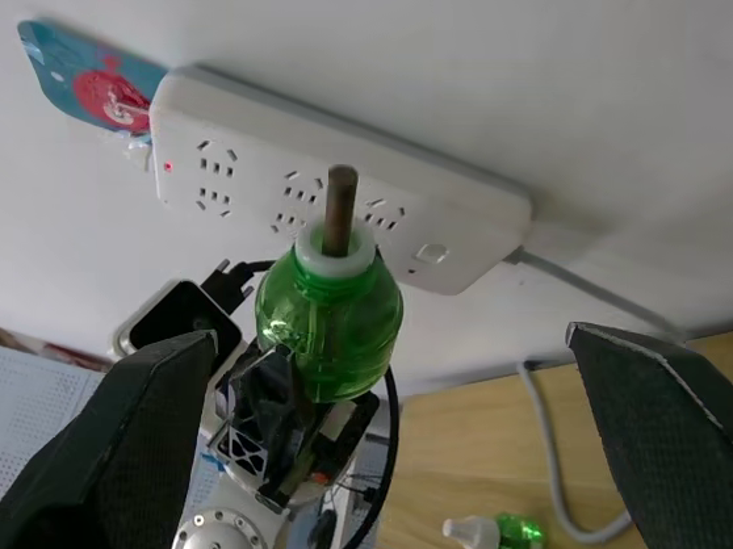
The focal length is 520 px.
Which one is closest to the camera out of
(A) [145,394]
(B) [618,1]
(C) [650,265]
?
(A) [145,394]

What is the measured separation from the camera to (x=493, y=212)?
251mm

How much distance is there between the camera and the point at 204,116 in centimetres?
23.0

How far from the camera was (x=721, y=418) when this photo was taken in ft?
0.21

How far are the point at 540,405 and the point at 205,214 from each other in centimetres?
35.3

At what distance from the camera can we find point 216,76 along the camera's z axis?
0.24 metres

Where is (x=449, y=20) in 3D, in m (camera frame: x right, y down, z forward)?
(0.029, -0.088, 0.180)

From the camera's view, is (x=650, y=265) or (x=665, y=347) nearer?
(x=665, y=347)

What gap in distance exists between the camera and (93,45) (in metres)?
0.23

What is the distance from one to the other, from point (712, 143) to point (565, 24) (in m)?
0.09

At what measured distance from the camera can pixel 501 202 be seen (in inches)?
9.89

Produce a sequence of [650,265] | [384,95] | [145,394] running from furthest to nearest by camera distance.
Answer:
[650,265] > [384,95] > [145,394]

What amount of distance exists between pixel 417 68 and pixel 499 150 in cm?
5.8

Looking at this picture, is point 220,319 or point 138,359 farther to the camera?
point 220,319

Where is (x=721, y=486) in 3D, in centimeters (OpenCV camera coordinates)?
(4.4, 2.6, 6.3)

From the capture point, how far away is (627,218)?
0.869 feet

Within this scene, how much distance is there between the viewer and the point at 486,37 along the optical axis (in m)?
0.18

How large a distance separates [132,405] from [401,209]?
20.3 cm

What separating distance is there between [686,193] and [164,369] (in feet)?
0.80

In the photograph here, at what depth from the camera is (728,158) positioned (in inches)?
8.35

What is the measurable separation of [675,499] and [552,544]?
0.41 m

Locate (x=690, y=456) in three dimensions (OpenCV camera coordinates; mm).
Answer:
(43, 24, 68)

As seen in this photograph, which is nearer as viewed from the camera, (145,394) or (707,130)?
(145,394)
